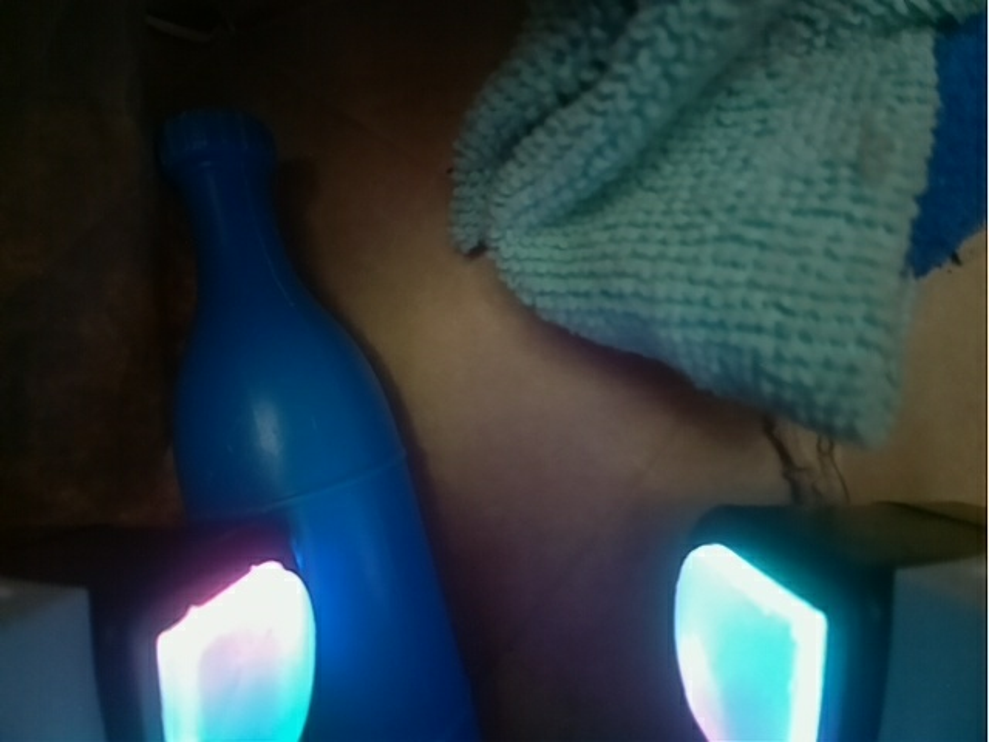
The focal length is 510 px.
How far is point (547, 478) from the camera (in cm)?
9.8
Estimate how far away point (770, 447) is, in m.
0.089
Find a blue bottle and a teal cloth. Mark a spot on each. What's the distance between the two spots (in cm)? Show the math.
Blue bottle: pixel (292, 449), depth: about 7.7 cm
Teal cloth: pixel (728, 203), depth: about 5.9 cm
Offset in the image plane: about 6.5 cm
Depth offset = 7.7 - 5.9 = 1.8 cm
Straight-line distance = sqrt(offset in the image plane^2 + depth offset^2) = sqrt(6.5^2 + 1.8^2) = 6.7 cm
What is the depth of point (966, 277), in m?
0.082
